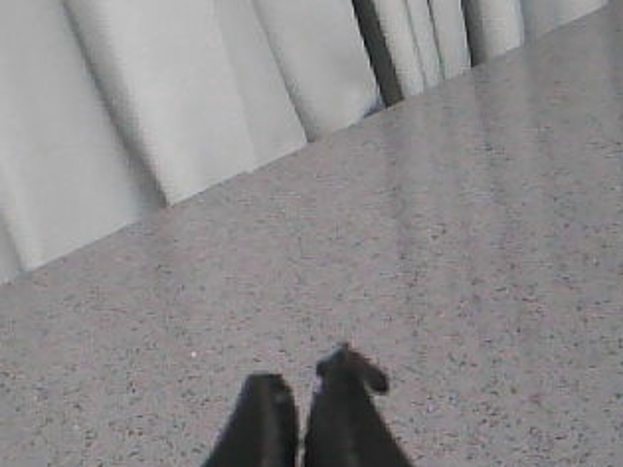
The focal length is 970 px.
[INFO] point (447,206) distance from viewpoint (mm): 622
[INFO] spatial distance point (497,242) to point (271,86) (mm): 253
[INFO] point (442,321) vs point (271,86) nearer: point (442,321)
[INFO] point (497,242) depth from viewpoint (mm): 570
[INFO] line length point (234,188) to point (447,206) (mm): 173
[INFO] depth to point (281,204) (mm): 676
[INFO] range point (586,111) to point (442,321) (mm): 281
